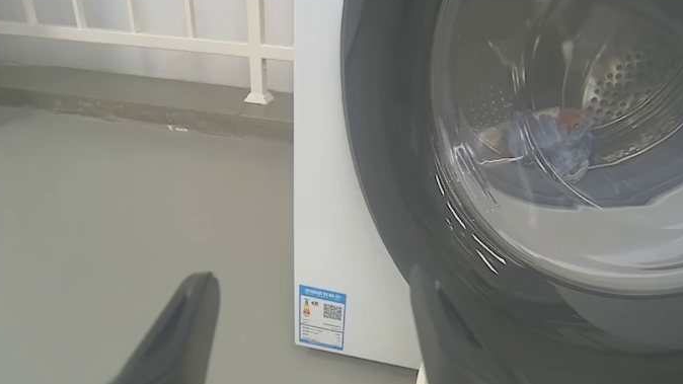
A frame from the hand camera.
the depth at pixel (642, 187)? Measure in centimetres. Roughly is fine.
53 cm
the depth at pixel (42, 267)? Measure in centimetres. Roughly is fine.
91 cm
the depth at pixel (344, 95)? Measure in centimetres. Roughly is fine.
51 cm
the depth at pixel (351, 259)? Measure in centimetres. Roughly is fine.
63 cm
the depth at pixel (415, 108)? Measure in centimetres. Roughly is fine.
52 cm
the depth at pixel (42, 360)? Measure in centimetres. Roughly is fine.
70 cm
